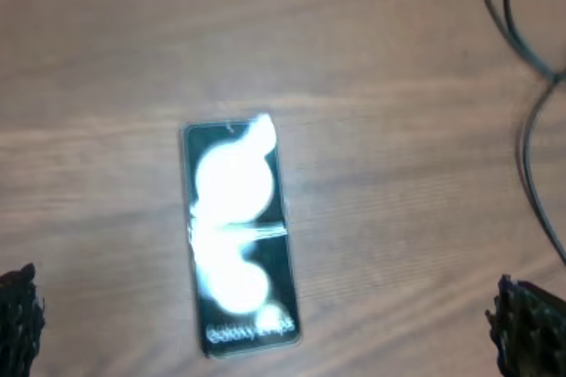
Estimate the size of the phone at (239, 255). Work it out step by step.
True size ≈ 16.4 cm
Endpoints: (223, 122), (252, 350)
Size in the image = sqrt((252 - 223)^2 + (350 - 122)^2) = 230 px
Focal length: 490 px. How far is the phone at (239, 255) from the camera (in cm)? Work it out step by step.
Distance = focal length * true size / size in the image = 490 * 16.4 / 230 = 34.9 cm
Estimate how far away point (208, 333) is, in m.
0.330
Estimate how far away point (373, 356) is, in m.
0.349
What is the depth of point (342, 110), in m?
0.396
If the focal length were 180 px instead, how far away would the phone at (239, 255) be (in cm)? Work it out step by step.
Distance = focal length * true size / size in the image = 180 * 16.4 / 230 = 12.8 cm
